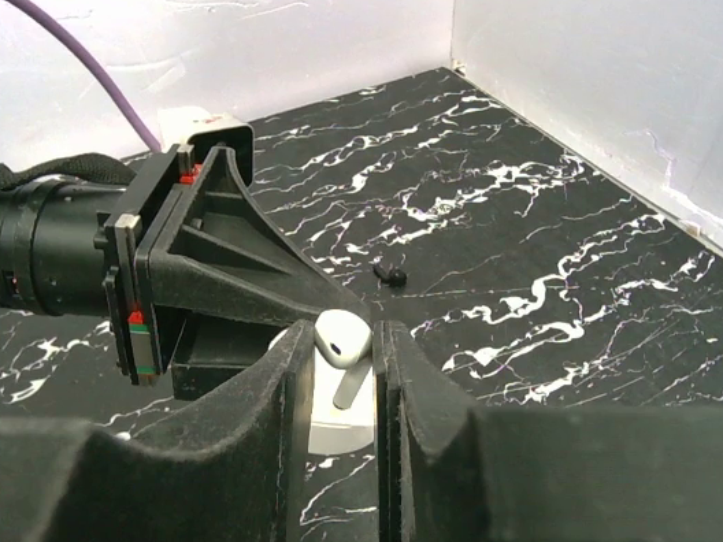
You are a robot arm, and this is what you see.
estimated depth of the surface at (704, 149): 0.49 meters
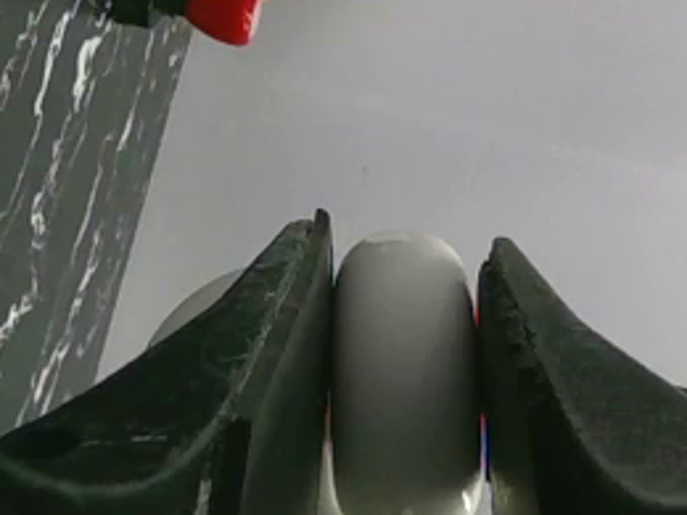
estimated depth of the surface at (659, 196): 0.82 meters
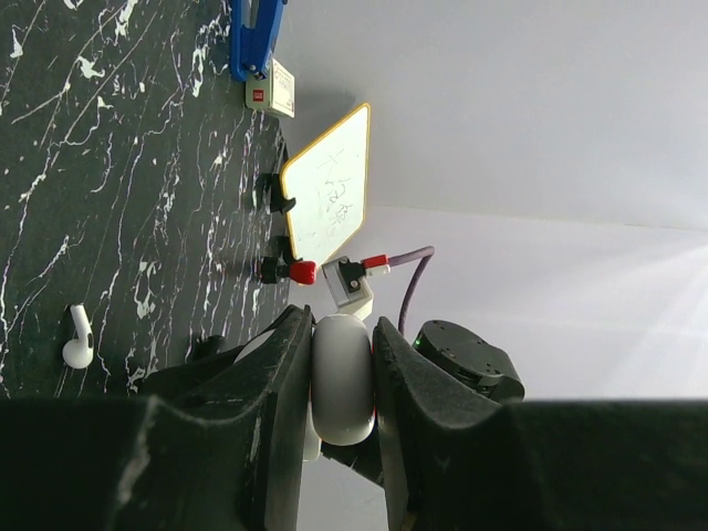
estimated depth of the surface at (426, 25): 0.56 meters
